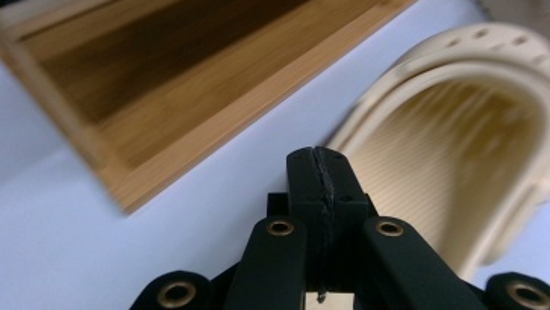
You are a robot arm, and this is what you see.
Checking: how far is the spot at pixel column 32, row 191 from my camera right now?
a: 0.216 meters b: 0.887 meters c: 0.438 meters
a
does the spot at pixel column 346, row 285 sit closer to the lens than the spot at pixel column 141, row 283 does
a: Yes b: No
a
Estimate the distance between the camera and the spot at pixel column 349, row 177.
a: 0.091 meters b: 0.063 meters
a
